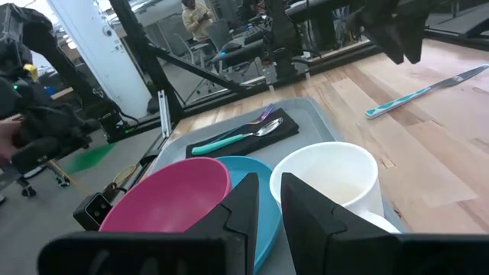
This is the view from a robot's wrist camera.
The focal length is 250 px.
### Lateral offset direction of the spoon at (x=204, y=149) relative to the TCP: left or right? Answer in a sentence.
For alignment with the spoon at (x=204, y=149), the direction of travel is left.

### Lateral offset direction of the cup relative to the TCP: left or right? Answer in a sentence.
For alignment with the cup, the direction of travel is right.

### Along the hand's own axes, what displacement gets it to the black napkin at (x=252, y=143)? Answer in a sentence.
Using the gripper's own axes, the move from the fingertips to the black napkin at (x=252, y=143) is 0.3 cm to the right, 11.8 cm down and 33.9 cm forward.

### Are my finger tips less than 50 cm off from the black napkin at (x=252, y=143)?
yes

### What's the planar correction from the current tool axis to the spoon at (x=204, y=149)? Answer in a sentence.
To line the gripper up with the spoon at (x=204, y=149) in its own frame, it should move 9.4 cm to the left and 14.1 cm down.

